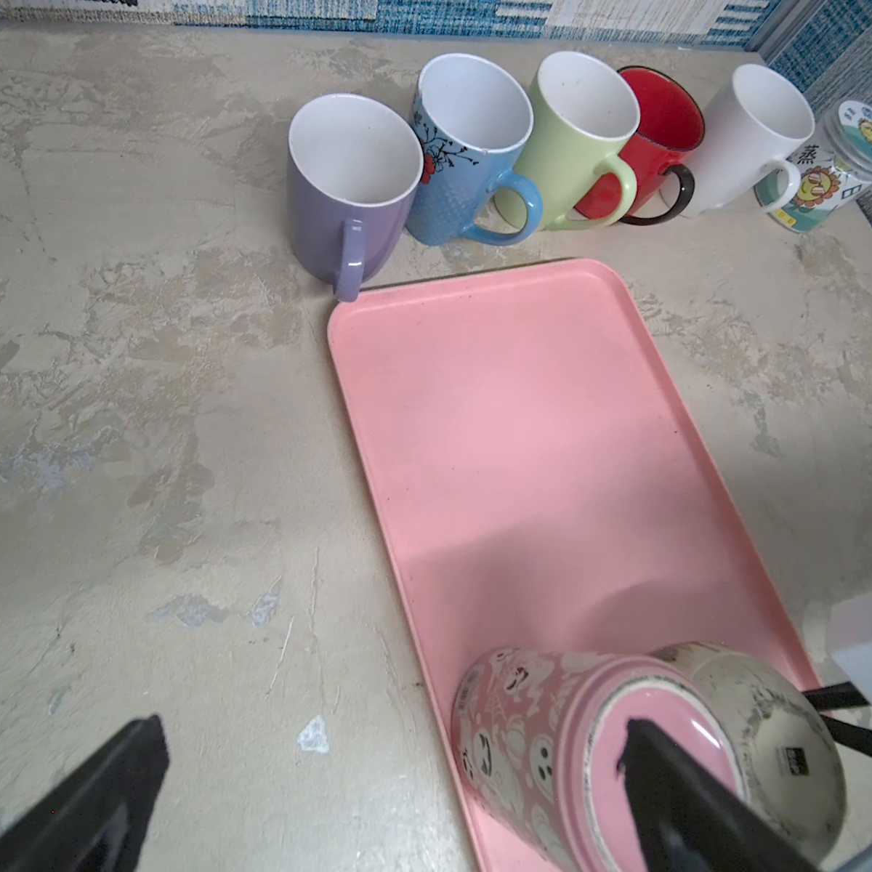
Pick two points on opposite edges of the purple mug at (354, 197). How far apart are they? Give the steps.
Real size ≈ 13.2 cm
Opposite edges: (351, 301), (357, 95)
Apparent size = sqrt((357 - 351)^2 + (301 - 95)^2) = 206 px
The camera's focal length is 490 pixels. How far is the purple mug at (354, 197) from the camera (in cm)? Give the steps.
Depth = focal length * real size / apparent size = 490 * 13.2 / 206 = 31.4 cm
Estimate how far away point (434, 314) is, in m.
0.38
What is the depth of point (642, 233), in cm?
47.2
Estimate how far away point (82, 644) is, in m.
0.26
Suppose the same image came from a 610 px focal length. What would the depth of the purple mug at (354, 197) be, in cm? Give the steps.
Depth = focal length * real size / apparent size = 610 * 13.2 / 206 = 39.1 cm
